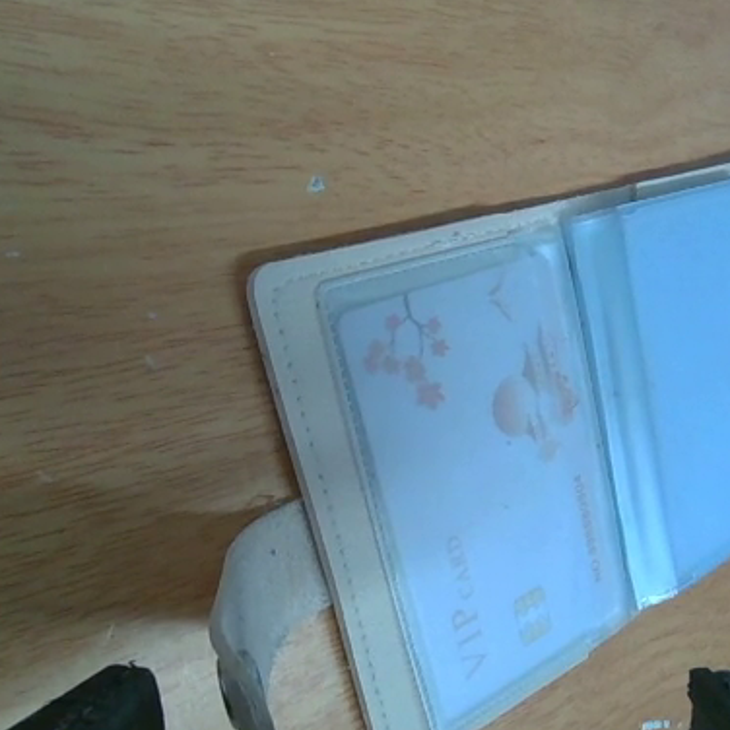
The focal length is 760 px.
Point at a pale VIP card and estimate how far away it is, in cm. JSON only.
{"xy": [466, 371], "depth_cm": 15.2}
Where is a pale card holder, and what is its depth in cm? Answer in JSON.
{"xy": [540, 400], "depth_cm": 16.3}
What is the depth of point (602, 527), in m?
0.177
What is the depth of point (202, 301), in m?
0.126
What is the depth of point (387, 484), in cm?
14.4
